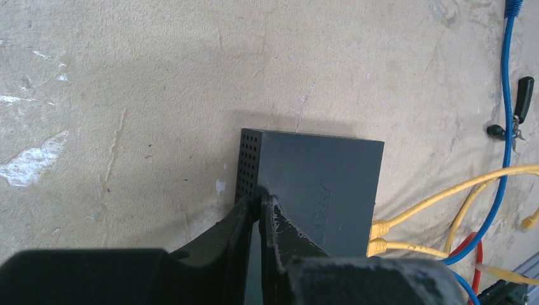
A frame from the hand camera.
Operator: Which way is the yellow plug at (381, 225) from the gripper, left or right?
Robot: Right.
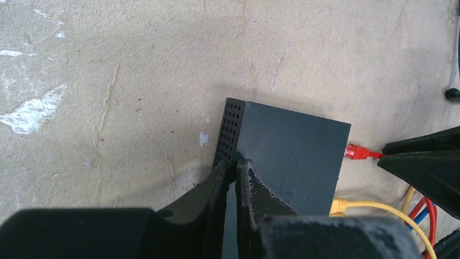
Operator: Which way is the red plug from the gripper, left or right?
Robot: Right.
